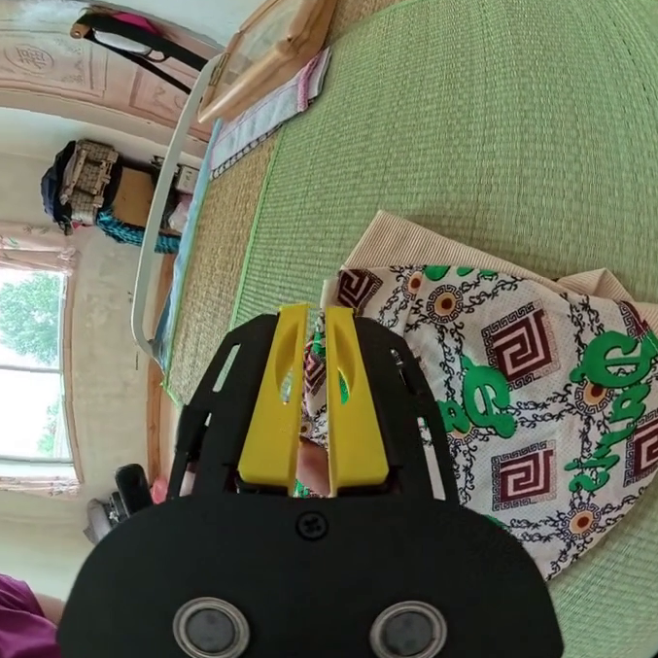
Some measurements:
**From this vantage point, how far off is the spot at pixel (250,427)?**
That's 7.0 centimetres.

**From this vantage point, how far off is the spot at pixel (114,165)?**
That's 130.4 centimetres.

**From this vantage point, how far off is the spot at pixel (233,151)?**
That's 46.3 centimetres.

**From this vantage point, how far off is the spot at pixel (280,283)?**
That's 34.6 centimetres.

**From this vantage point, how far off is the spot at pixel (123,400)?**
That's 242.7 centimetres.

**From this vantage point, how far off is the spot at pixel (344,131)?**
That's 28.3 centimetres.

